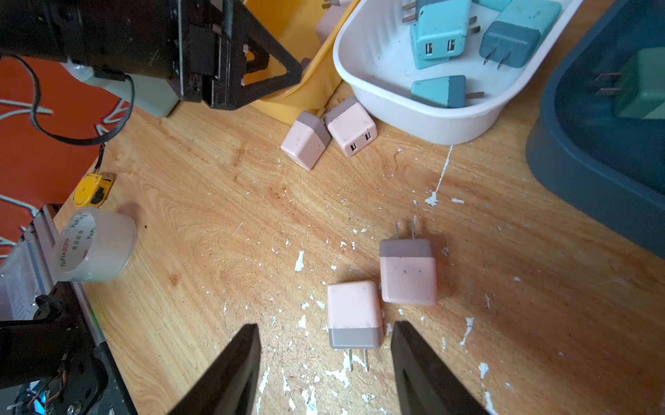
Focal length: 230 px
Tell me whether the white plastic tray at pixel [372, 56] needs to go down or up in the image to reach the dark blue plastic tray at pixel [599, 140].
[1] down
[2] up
[1]
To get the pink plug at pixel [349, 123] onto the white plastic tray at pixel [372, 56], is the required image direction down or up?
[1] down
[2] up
[2]
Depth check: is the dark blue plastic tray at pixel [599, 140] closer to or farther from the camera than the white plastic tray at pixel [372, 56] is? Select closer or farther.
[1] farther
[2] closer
[2]
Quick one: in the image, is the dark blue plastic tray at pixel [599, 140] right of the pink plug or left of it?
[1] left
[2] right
[2]
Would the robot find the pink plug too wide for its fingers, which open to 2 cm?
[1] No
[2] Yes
[2]
